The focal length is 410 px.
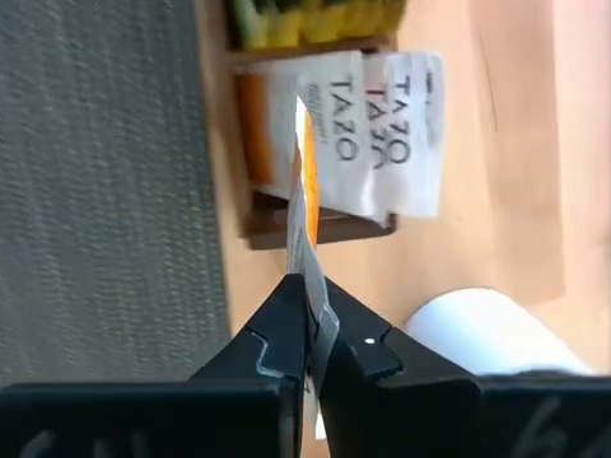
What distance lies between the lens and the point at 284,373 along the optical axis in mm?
60

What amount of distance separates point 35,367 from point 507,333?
309 mm

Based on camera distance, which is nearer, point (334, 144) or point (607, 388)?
point (607, 388)

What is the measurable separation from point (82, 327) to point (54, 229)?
0.071 metres

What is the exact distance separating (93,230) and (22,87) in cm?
8.8

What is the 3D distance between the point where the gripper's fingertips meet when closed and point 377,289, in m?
0.181

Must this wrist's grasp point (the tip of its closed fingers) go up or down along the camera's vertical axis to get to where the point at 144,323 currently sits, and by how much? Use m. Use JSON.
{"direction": "down", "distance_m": 0.045}

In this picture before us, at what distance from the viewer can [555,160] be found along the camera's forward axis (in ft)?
0.862

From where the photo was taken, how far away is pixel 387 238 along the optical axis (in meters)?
0.270

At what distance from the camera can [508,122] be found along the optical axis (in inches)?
9.87

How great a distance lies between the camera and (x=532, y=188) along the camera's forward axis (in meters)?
0.268

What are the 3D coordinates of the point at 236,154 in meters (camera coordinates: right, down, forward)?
(-0.040, -0.043, 0.238)

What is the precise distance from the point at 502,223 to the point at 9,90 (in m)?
0.300

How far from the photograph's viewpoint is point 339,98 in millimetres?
164

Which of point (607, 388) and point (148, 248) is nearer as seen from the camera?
point (607, 388)

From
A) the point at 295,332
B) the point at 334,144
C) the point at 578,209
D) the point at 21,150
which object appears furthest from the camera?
the point at 578,209

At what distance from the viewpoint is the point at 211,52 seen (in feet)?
0.714

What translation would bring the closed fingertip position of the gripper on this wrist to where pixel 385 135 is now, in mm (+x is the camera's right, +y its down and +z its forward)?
(29, -55, 56)

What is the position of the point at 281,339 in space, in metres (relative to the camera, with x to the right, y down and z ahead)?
(-0.004, 0.019, 0.070)

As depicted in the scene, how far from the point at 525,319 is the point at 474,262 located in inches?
1.79

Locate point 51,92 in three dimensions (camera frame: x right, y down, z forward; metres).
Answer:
(-0.138, -0.074, 0.213)

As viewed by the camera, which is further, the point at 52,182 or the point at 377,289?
the point at 377,289

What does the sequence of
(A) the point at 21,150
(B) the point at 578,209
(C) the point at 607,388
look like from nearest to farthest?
(C) the point at 607,388
(A) the point at 21,150
(B) the point at 578,209

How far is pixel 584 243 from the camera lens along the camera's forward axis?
0.287 metres

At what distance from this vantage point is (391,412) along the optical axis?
0.056m

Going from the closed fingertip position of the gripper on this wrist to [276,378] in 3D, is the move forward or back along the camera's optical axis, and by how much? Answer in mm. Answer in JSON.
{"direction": "back", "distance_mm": 51}

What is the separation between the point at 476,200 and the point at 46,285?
27.7 centimetres
